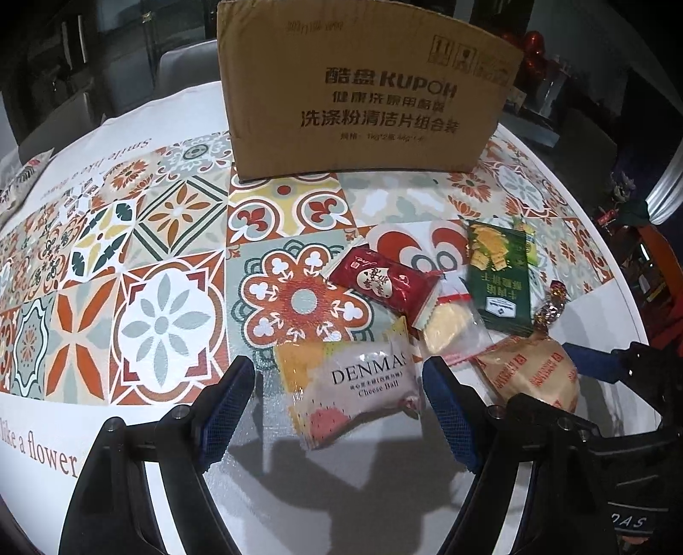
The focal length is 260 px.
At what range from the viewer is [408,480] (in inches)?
4.12

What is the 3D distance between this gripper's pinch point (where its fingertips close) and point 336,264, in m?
0.061

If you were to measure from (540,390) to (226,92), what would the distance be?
0.828 ft

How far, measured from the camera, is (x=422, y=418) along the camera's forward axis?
0.122 m

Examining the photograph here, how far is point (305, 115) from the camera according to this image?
6.06 inches

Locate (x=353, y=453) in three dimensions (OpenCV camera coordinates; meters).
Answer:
(0.007, 0.080, 0.112)

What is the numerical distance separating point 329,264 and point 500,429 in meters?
0.131

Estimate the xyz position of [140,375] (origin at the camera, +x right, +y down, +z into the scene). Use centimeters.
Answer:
(-11.7, 5.0, 11.7)

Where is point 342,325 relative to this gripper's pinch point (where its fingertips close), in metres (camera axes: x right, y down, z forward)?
(0.003, -0.015, 0.014)

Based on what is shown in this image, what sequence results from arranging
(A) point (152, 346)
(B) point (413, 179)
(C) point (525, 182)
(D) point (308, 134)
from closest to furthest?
(A) point (152, 346) < (D) point (308, 134) < (B) point (413, 179) < (C) point (525, 182)

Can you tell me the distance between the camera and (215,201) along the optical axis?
0.187 meters

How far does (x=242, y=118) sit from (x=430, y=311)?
173mm

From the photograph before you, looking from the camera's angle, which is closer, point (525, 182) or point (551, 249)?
point (551, 249)

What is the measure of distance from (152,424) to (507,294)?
0.190 m

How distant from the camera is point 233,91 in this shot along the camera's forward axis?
0.401 feet

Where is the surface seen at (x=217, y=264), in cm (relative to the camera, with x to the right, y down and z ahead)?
(-7.9, -1.7, 15.8)

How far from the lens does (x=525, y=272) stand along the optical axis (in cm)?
14.8

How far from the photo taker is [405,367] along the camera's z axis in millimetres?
106

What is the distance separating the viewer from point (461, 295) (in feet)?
0.473

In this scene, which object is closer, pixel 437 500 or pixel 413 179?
pixel 437 500

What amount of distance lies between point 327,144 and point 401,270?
12.0 cm

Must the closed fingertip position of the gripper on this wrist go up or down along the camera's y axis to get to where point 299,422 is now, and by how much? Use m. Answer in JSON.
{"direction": "down", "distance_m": 0.027}

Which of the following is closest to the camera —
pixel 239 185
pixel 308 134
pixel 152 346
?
pixel 152 346

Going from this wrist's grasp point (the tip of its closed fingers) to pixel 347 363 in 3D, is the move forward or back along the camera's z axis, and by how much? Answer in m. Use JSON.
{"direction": "back", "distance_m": 0.021}

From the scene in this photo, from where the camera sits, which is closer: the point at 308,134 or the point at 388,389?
the point at 388,389

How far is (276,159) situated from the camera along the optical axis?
0.603 ft

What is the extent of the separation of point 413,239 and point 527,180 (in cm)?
23.9
